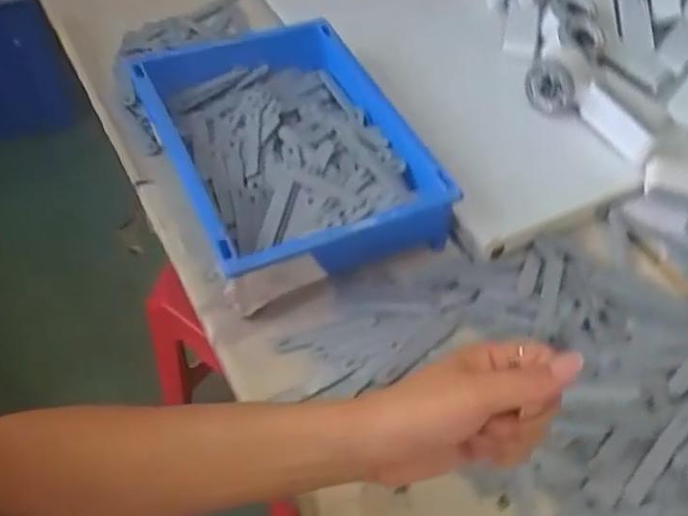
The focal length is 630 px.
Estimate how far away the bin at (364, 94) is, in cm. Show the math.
Edge pixels: (245, 35), (358, 266)
Actual size: about 25.7 cm
Size in the image = sqrt((358 - 245)^2 + (266 - 35)^2) = 257 px
Distance from the camera = focal length * actual size / size in the image = 630 * 25.7 / 257 = 63.0 cm
